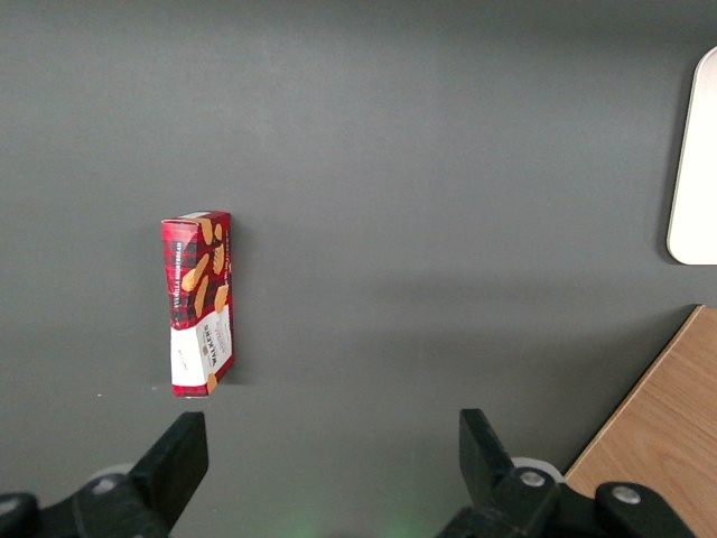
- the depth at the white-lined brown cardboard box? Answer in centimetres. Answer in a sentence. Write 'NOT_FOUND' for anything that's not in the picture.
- NOT_FOUND
- what is distance of the spot at (469, 139) to the camera
Answer in centimetres. Tell me briefly.
- 51.4 cm, roughly.
- Where in the image do you see a biscuit box, and how far from the camera (in centimetres)? Write 'NOT_FOUND' for anything that's not in the picture.
- (201, 303), 47.9 cm
